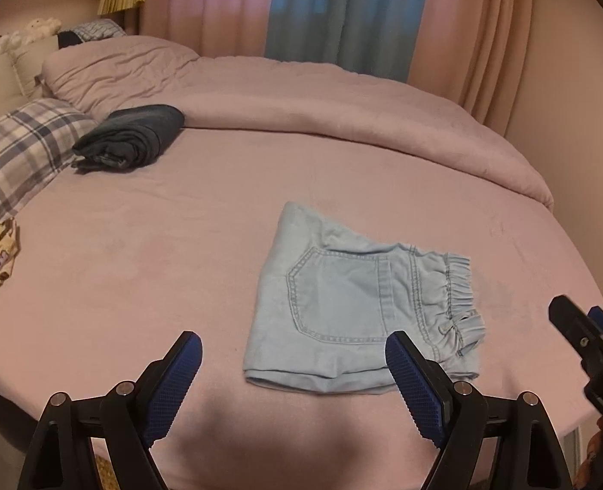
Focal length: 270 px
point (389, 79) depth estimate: 118.5 centimeters.
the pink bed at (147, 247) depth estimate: 32.3 centimeters.
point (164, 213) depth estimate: 37.6 centimeters.
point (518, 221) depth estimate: 52.5 centimeters.
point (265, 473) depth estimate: 15.8 centimeters.
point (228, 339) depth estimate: 24.7 centimeters.
